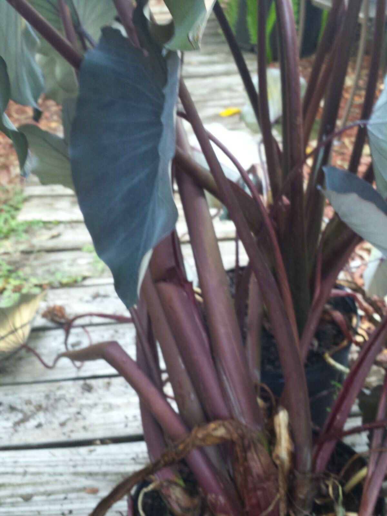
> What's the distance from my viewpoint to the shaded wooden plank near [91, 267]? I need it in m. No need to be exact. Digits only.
2.1
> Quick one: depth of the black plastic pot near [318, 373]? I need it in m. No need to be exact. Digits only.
1.4
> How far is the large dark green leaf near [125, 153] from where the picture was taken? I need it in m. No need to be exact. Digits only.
0.9
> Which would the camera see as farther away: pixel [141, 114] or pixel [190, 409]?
pixel [190, 409]
